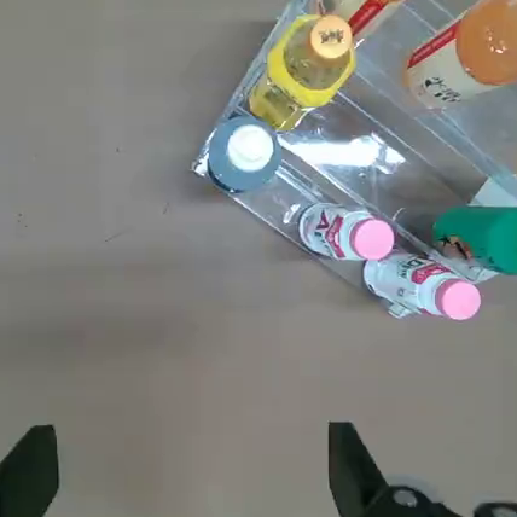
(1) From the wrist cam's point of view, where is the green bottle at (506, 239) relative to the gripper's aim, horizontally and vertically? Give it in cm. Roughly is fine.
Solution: 27 cm right and 4 cm up
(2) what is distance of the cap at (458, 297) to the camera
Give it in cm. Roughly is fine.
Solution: 46 cm
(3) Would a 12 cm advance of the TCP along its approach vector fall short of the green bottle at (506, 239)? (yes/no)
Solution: yes
